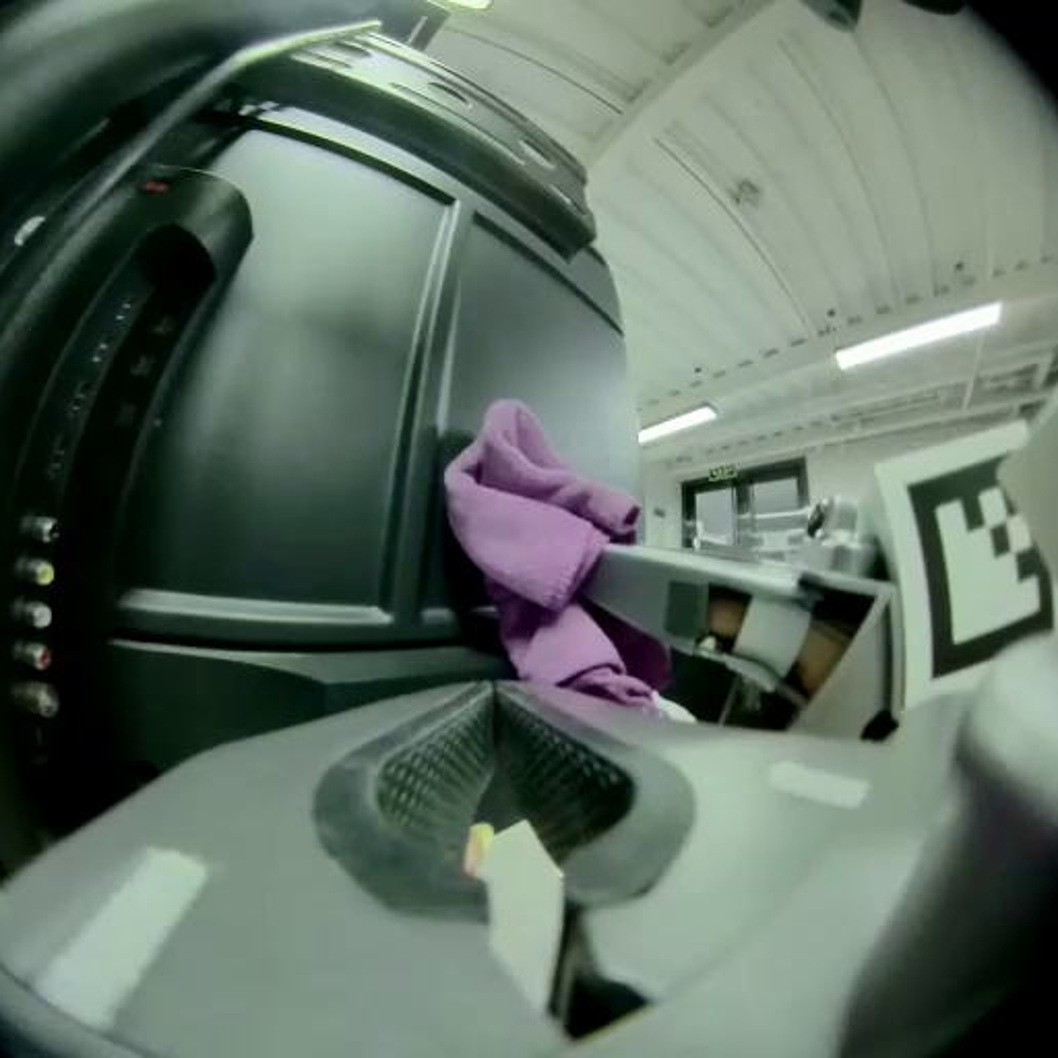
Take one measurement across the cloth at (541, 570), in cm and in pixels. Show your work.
Real span ≈ 7.7 cm
Opposite edges: (489, 594), (636, 529)
Span in pixels = √((636 − 489)² + (594 − 529)²) = 161 px
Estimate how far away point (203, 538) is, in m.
0.10
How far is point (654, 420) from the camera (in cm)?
278.9
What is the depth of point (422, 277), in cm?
17.6
